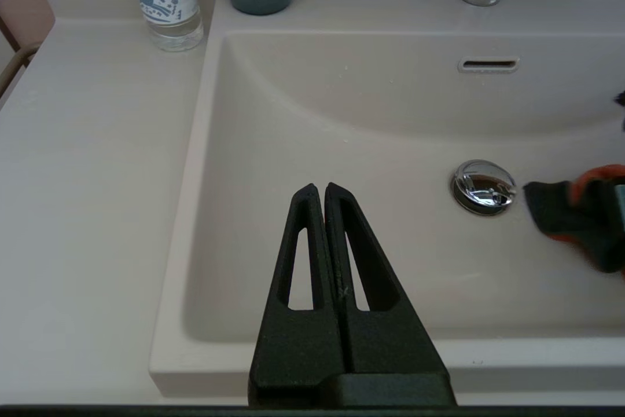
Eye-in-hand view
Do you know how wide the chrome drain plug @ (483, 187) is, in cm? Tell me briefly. Width-wise, the chrome drain plug @ (483, 187) comes in at 7.1 centimeters.
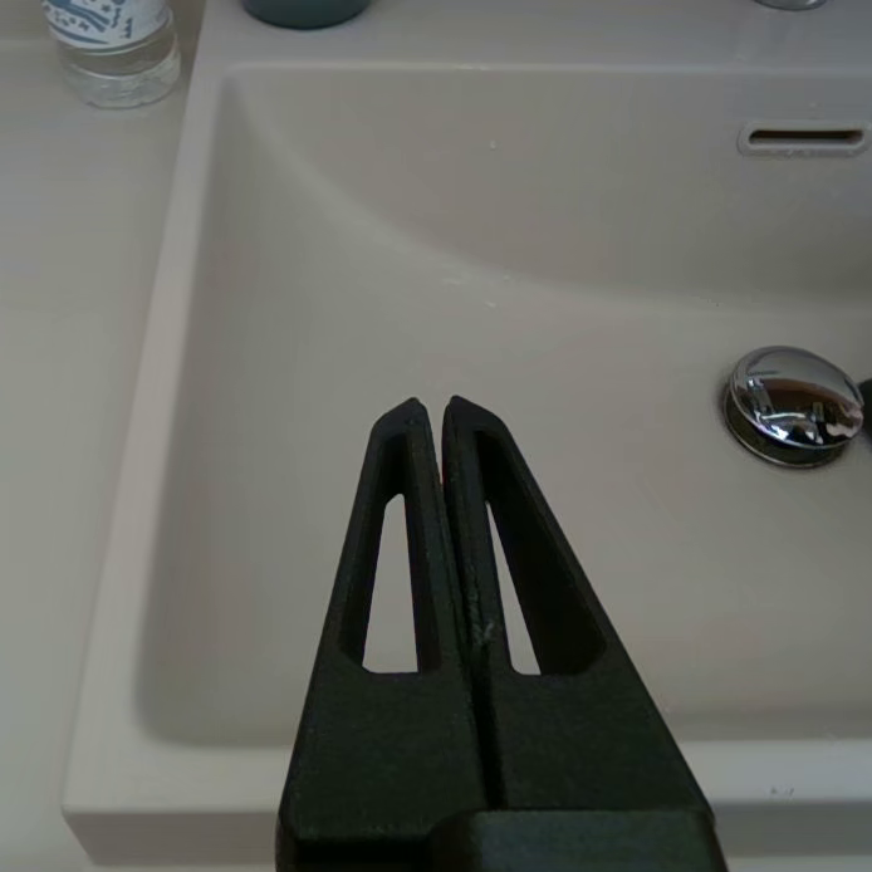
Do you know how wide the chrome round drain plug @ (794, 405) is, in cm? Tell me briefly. Width-wise, the chrome round drain plug @ (794, 405) comes in at 7.0 centimeters.
